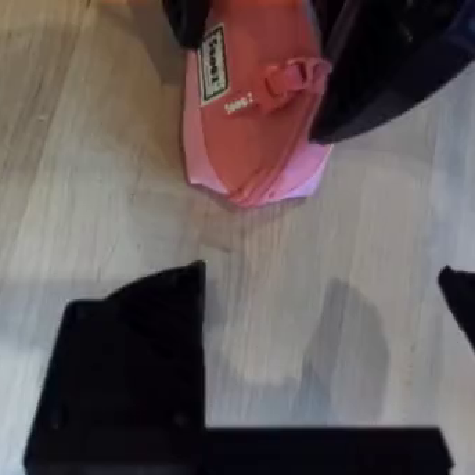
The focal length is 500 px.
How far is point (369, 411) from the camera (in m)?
0.285
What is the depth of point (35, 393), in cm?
24.6
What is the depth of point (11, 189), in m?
0.260
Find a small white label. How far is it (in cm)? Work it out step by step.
Pixel: (211, 53)
Endpoints: (211, 30), (214, 99)
Size in the image = √((214 − 211)² + (99 − 30)²) = 69 px
Real size ≈ 3.4 cm
Depth = focal length × real size ÷ size in the image = 500 × 3.4 ÷ 69 = 24.6 cm
